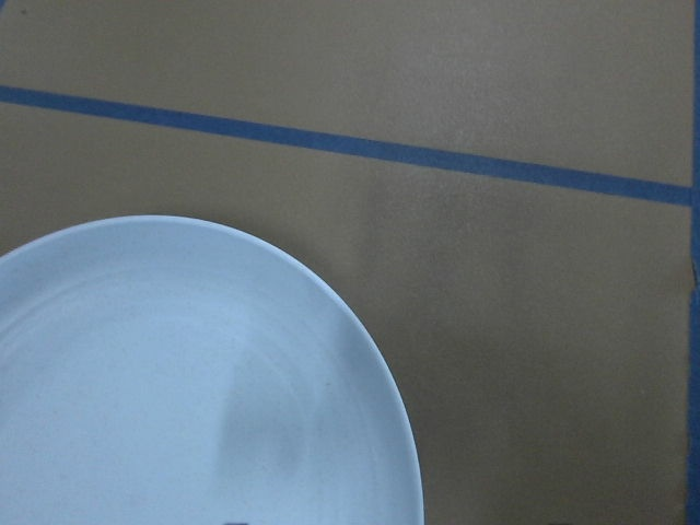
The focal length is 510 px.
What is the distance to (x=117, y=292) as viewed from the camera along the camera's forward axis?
0.223m

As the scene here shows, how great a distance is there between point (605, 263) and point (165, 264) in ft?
0.637

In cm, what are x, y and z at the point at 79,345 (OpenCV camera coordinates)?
(-11.9, 3.7, 22.1)

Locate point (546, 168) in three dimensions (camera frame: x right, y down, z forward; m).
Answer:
(0.093, -0.044, 0.241)

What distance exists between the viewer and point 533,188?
0.783 feet

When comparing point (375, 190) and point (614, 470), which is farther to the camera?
point (375, 190)

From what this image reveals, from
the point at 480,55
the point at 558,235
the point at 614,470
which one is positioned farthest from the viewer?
the point at 480,55

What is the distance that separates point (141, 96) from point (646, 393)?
0.280 m

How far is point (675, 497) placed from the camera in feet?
0.642

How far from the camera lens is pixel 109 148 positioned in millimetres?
260

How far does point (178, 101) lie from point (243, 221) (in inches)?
3.14

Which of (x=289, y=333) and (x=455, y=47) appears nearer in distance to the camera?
(x=289, y=333)

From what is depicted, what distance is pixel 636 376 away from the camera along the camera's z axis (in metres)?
0.210

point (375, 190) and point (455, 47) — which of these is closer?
point (375, 190)

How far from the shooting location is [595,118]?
0.248 meters

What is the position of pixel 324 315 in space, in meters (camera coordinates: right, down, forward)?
(-0.011, 0.022, 0.204)

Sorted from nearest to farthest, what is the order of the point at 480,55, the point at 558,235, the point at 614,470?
1. the point at 614,470
2. the point at 558,235
3. the point at 480,55

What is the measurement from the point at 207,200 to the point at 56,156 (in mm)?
86

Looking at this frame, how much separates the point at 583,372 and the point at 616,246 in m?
0.060

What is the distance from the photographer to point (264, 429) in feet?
0.679

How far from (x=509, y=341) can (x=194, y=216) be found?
157mm

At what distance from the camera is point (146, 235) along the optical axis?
8.61 inches

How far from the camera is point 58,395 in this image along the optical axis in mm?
216
